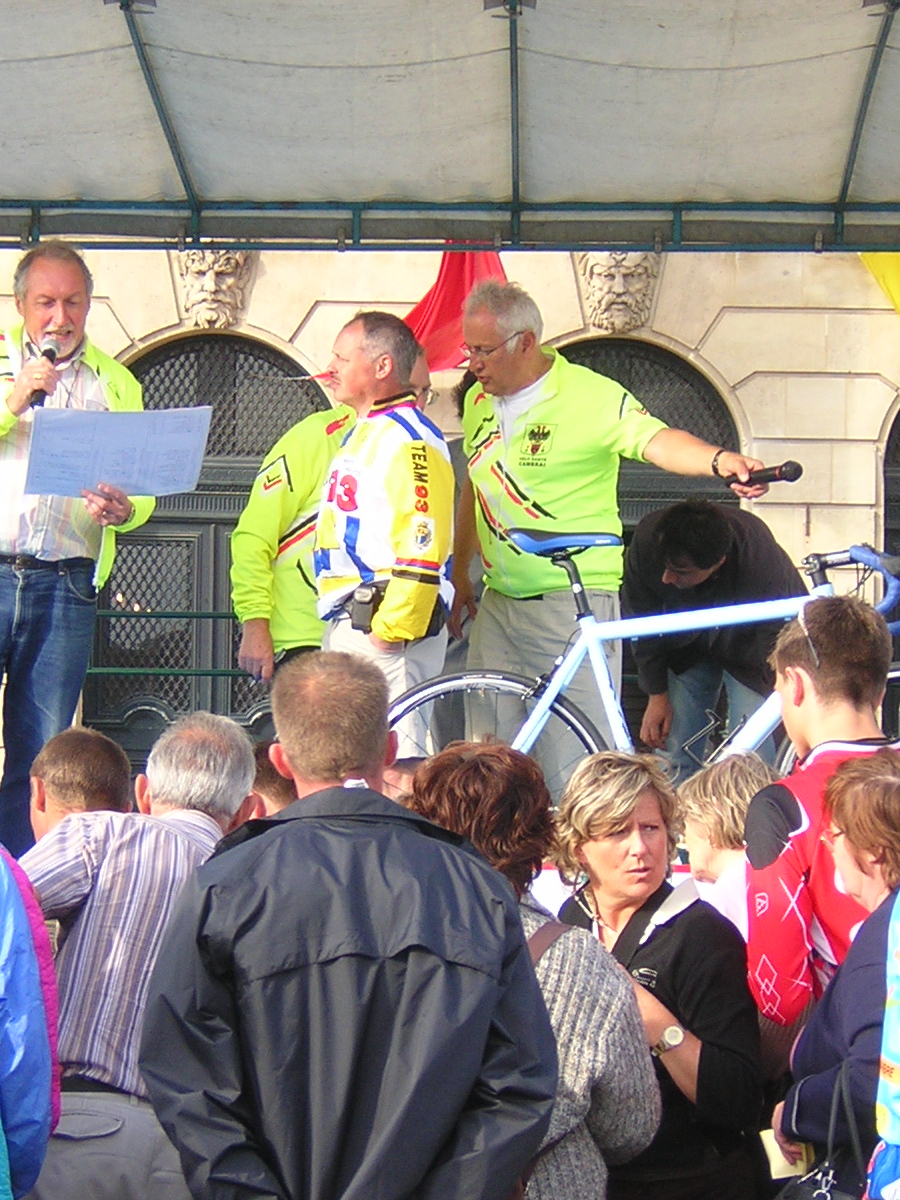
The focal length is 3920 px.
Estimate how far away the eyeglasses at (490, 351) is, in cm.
985.0
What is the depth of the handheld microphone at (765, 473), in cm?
970.0
